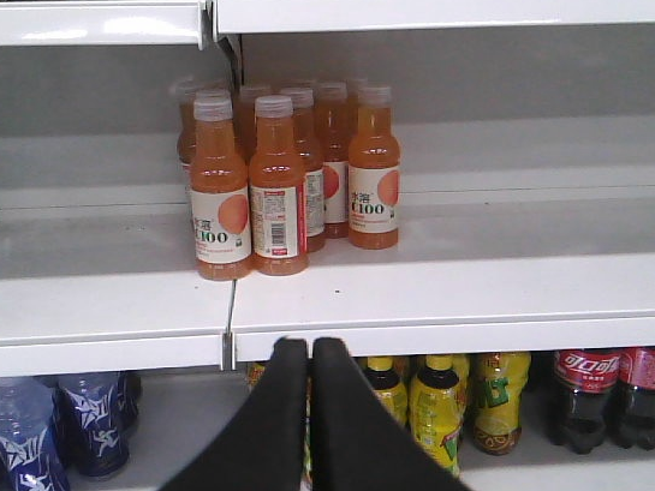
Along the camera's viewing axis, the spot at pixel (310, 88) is 0.684 metres out.
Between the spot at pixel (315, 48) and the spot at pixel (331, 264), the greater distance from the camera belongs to the spot at pixel (315, 48).
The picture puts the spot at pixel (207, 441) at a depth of 0.855 metres.
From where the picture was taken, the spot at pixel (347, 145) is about 0.736 metres away.
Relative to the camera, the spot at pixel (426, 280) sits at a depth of 0.663 metres.
